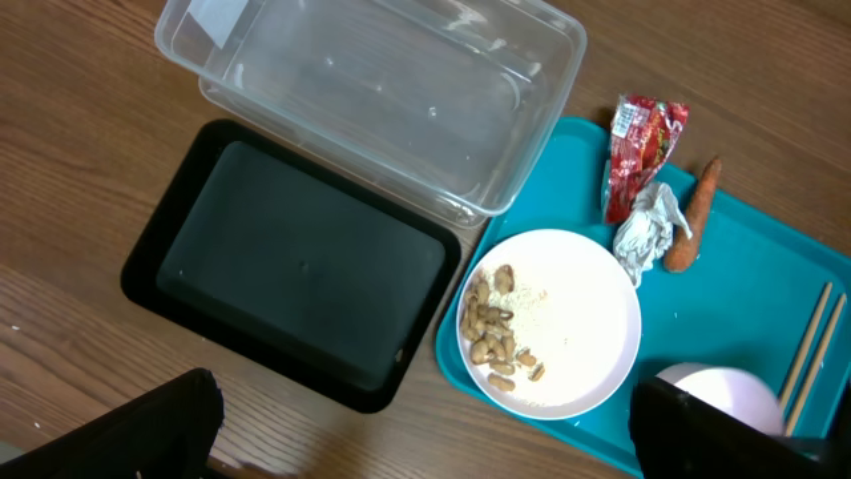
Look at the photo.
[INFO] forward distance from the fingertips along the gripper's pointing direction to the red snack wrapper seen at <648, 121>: 36 centimeters
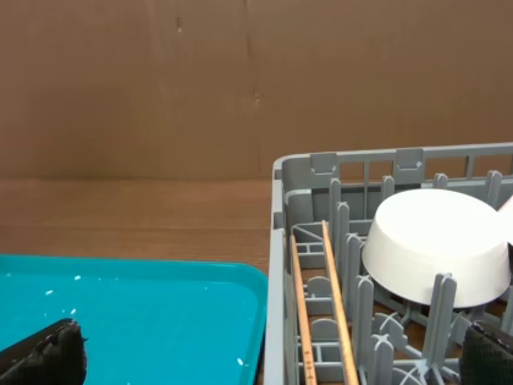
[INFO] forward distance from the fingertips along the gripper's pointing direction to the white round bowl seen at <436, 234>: 18 centimeters
